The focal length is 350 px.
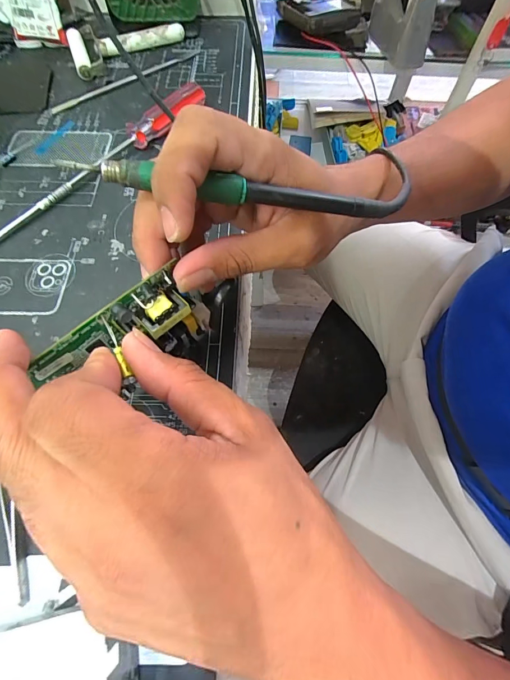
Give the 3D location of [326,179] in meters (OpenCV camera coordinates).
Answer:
(0.040, -0.090, 0.184)

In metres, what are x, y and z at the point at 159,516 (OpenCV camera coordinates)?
(-0.026, 0.048, 0.102)

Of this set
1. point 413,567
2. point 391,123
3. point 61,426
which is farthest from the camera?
point 391,123

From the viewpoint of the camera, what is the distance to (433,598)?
0.324 metres

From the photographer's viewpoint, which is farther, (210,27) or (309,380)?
(309,380)

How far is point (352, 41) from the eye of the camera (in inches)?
25.81

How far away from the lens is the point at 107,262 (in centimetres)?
26.8

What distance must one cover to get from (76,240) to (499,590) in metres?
0.461

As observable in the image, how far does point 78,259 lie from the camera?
0.878 feet

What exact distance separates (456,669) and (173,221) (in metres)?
0.199

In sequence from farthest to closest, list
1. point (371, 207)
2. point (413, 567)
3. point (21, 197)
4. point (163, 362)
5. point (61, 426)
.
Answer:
point (413, 567) → point (21, 197) → point (371, 207) → point (163, 362) → point (61, 426)

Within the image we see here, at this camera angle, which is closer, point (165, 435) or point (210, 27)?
point (165, 435)

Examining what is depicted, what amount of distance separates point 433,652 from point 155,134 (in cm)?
38.2

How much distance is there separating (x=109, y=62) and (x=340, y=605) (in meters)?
0.491

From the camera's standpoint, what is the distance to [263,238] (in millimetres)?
176

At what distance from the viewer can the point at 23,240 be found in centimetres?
27.5

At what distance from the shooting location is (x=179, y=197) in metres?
0.135

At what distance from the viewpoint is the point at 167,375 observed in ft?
0.459

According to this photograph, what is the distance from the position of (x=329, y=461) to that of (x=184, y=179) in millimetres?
384

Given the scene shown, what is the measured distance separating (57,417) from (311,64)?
819mm

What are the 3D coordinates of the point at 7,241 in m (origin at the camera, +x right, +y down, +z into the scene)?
(-0.193, -0.079, 0.276)

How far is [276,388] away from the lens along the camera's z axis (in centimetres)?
104.2

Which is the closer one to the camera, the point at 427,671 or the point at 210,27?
the point at 427,671
